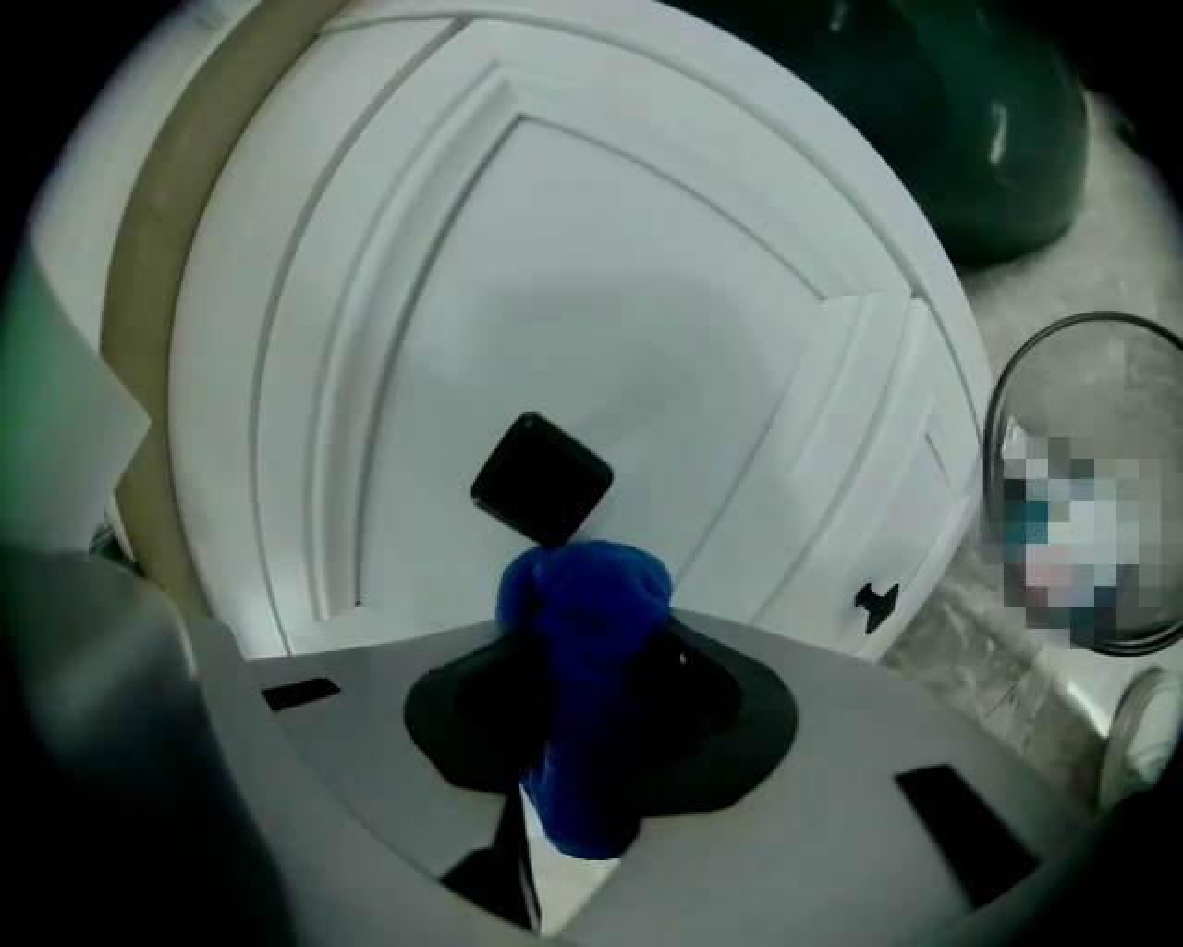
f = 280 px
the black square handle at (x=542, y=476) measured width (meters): 0.03
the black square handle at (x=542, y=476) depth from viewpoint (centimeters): 7
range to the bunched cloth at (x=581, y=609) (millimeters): 85
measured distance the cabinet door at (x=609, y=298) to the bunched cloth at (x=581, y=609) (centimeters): 10
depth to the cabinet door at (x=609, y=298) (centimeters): 7
